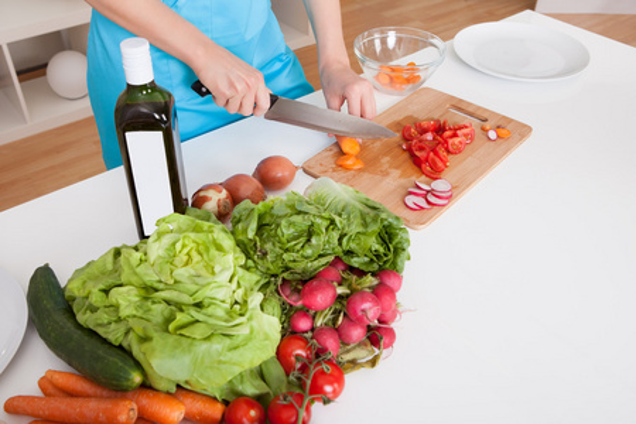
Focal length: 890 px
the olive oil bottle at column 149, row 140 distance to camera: 109.2 cm
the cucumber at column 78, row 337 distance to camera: 100.9 cm
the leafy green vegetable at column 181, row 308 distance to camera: 99.7 cm
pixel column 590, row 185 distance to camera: 139.3 cm
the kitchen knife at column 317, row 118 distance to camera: 139.9 cm
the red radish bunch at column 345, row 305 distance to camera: 107.5 cm
